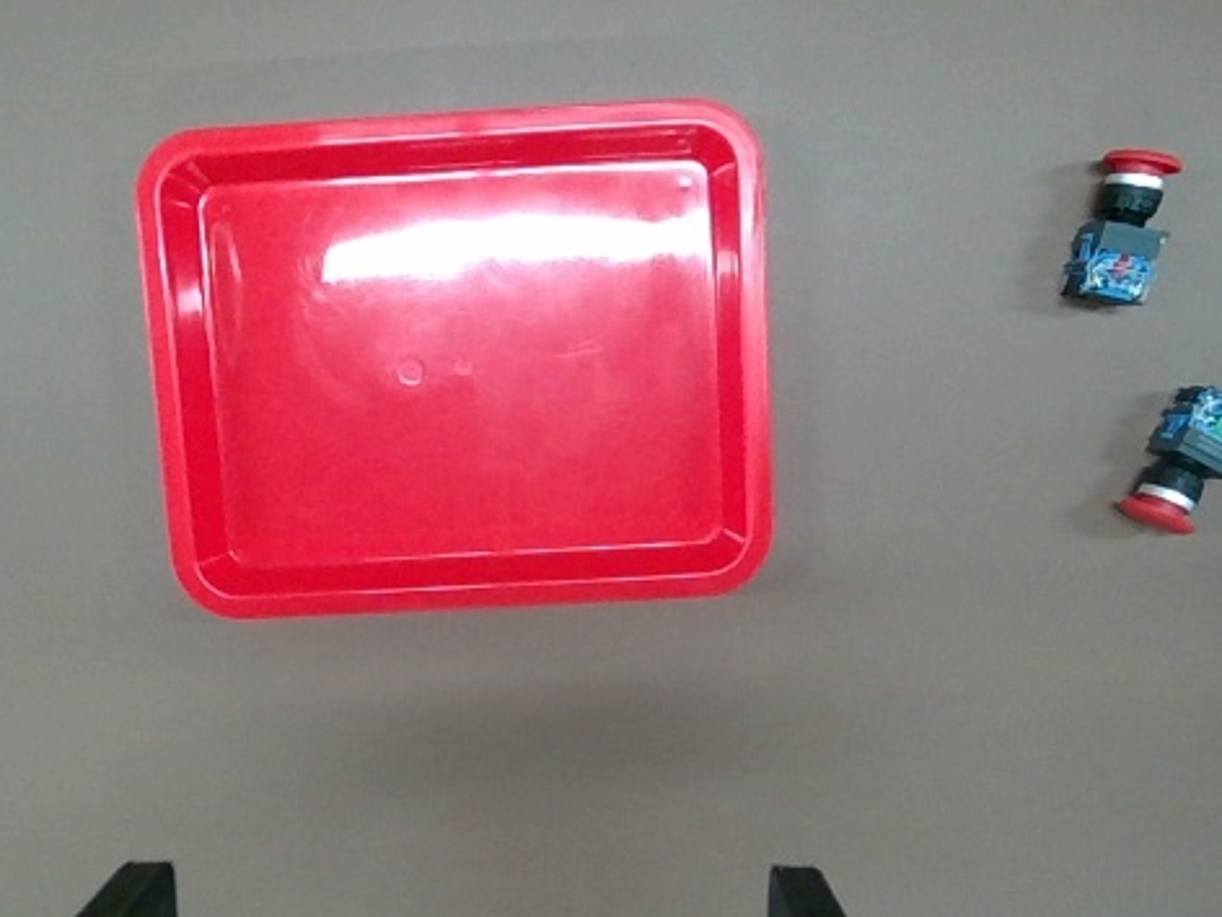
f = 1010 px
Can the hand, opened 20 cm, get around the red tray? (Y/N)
N
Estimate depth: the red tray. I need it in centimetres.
56.6 cm
